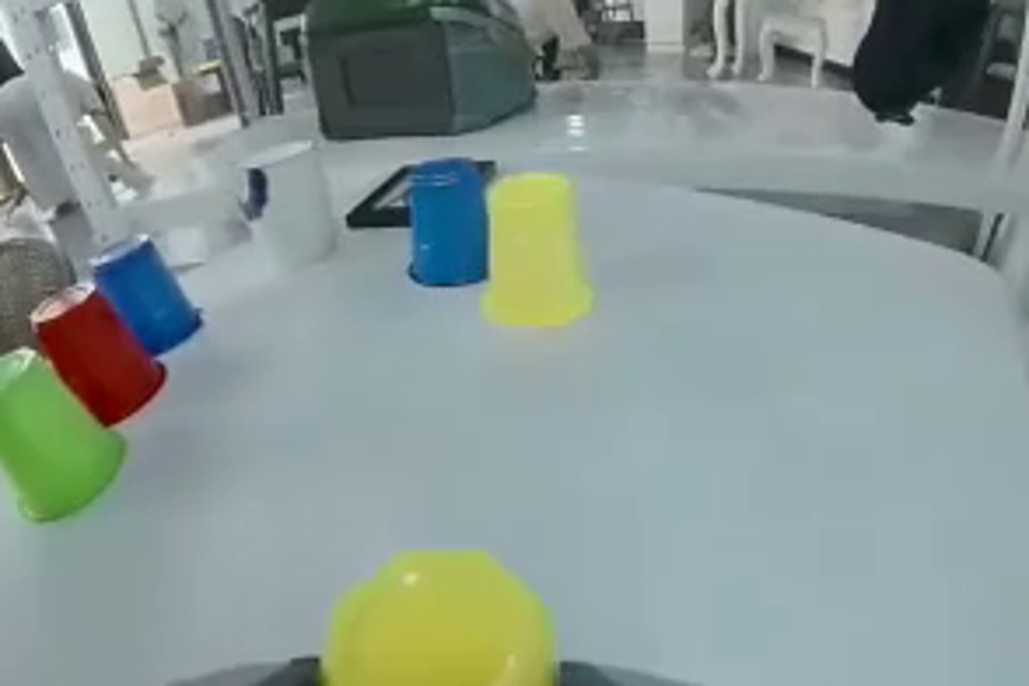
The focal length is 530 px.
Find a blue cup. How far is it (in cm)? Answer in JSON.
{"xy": [442, 187], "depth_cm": 33.4}
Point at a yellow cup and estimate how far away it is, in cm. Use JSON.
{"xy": [442, 649], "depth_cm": 9.5}
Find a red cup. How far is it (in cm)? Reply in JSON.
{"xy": [85, 337], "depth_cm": 28.7}
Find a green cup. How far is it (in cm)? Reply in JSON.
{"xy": [54, 449], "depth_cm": 24.2}
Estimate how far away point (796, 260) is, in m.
0.329
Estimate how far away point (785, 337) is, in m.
0.270
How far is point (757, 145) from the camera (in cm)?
58.7
